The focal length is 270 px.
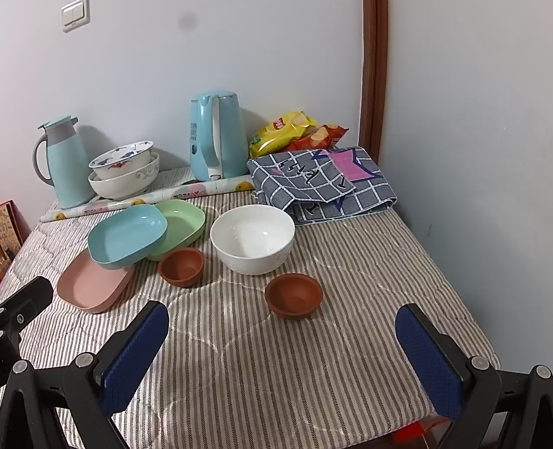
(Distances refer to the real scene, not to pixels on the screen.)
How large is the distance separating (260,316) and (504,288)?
42.0 centimetres

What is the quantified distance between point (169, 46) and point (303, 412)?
0.779 m

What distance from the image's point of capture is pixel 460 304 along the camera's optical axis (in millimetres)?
316

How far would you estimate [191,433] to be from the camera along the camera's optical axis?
205 millimetres

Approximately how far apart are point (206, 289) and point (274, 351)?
0.438 feet

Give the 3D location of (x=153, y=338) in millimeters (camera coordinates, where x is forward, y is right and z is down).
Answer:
(92, -49, 45)

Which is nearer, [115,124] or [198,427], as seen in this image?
[198,427]

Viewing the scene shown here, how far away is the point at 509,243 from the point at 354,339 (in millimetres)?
316

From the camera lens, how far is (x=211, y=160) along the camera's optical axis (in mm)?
538

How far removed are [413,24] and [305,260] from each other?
1.918 feet

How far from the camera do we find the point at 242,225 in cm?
42.6

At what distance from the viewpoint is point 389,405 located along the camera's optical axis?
0.221 meters

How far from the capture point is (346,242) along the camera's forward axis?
0.438m

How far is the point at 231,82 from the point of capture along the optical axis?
622mm

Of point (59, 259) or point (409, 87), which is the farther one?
point (409, 87)

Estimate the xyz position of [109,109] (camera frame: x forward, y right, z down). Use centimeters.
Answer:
(58.2, -46.2, -31.8)

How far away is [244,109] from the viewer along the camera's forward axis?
671 millimetres

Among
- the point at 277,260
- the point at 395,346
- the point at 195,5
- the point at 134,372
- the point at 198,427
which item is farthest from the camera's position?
the point at 195,5

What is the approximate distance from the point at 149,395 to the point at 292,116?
0.642m

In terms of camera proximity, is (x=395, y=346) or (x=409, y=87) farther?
(x=409, y=87)

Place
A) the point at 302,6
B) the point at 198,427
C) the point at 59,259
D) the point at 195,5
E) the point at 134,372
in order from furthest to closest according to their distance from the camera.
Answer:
the point at 302,6 → the point at 195,5 → the point at 59,259 → the point at 198,427 → the point at 134,372

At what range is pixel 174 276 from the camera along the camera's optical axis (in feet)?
1.233

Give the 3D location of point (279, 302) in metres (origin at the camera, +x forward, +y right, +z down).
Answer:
(0.332, 0.004, 0.100)
